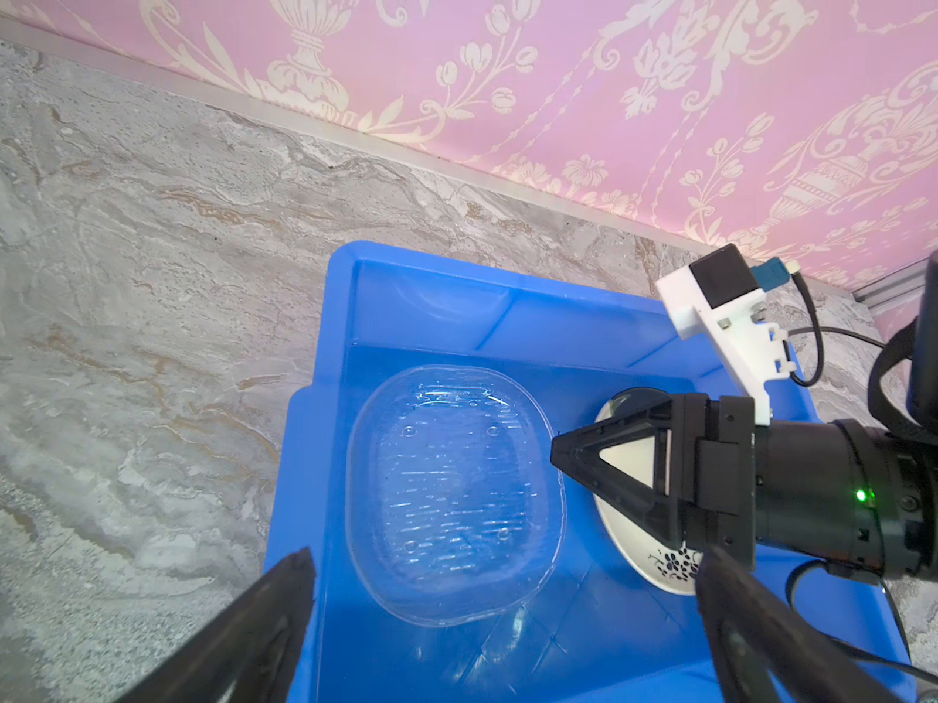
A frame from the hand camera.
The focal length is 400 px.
the blue plastic bin at 601,638 horizontal side vs hand - Right.
forward gap from the fingertips along the tool axis to the blue plastic bin at 601,638 - 94 millimeters.
